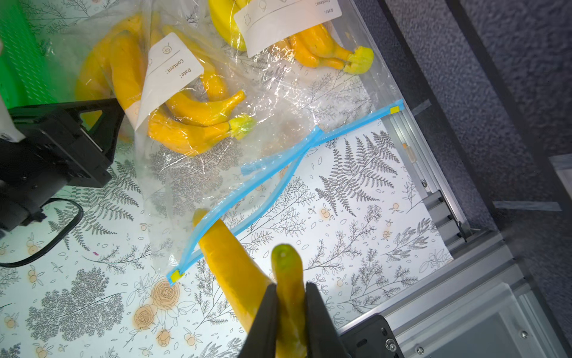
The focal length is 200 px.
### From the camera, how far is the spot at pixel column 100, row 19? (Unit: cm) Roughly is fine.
Somewhere near 32 cm.

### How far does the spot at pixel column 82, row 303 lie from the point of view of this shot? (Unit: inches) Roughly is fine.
11 in, roughly.

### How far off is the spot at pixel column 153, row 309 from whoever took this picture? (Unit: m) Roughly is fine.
Close to 0.28 m.

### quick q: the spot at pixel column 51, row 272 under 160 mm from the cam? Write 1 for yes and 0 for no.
0

